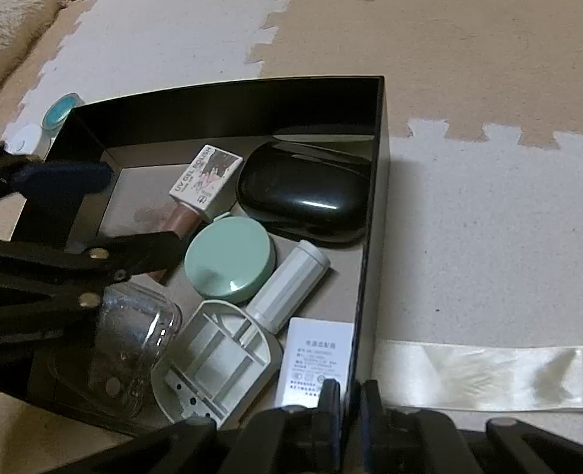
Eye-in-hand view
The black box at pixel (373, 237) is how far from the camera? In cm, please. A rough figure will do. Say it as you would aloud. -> seventeen centimetres
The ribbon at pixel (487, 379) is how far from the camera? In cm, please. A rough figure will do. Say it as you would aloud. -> eighteen centimetres
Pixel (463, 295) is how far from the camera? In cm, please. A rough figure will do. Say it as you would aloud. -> twenty-one centimetres
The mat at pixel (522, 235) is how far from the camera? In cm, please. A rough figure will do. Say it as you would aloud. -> twenty-two centimetres
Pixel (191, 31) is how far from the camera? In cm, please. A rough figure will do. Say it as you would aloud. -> thirty-eight centimetres
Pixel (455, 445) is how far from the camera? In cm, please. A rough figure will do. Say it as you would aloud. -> seven centimetres
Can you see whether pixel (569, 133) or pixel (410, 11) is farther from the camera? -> pixel (410, 11)
